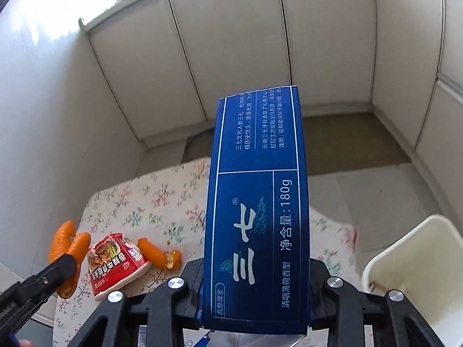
the tall blue carton physical width ... 4.1cm
